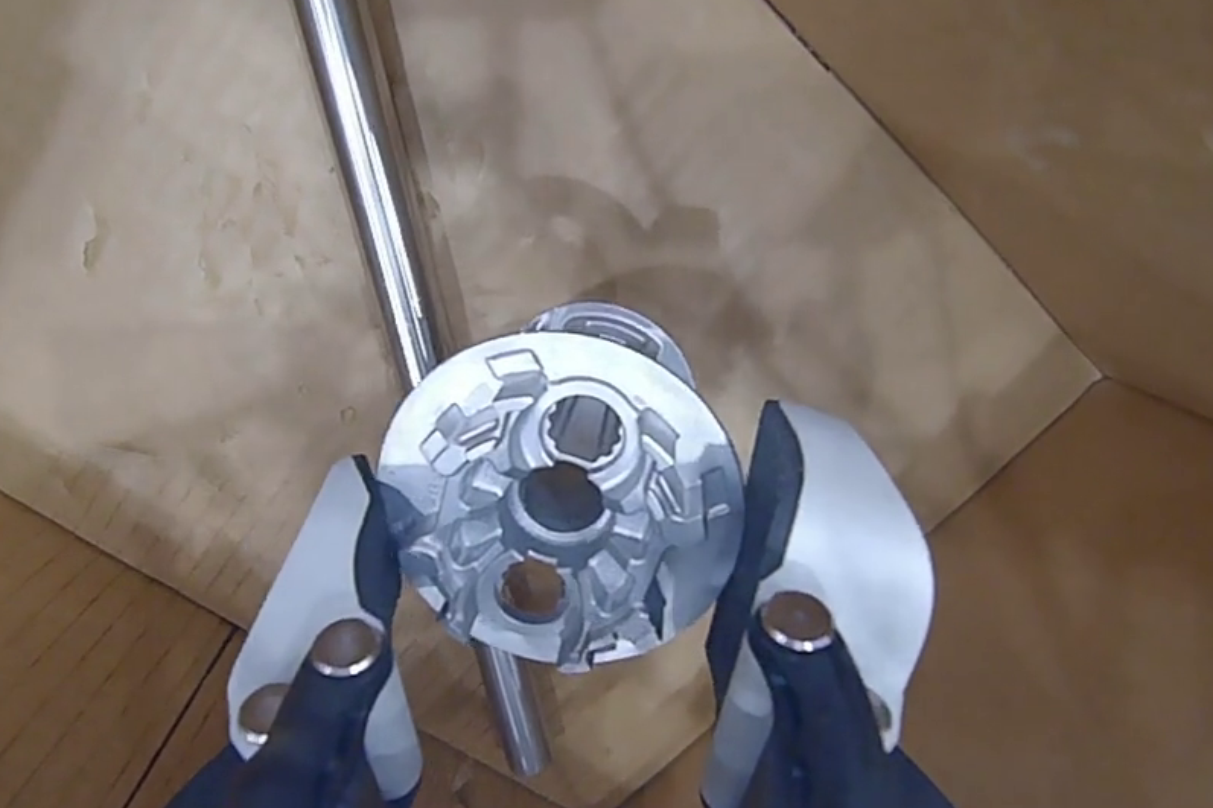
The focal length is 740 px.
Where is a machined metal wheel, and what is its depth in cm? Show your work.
Pixel: (551, 515)
Edge pixels: (484, 341), (640, 653)
Apparent size = sqrt((640 - 484)^2 + (653 - 341)^2) = 349 px
Physical size ≈ 5.1 cm
Distance from the camera = focal length * physical size / apparent size = 740 * 5.1 / 349 = 10.8 cm
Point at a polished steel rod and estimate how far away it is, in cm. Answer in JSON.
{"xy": [366, 110], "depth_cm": 15.1}
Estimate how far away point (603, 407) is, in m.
0.101
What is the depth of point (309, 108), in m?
0.159
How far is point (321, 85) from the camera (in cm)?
14.9
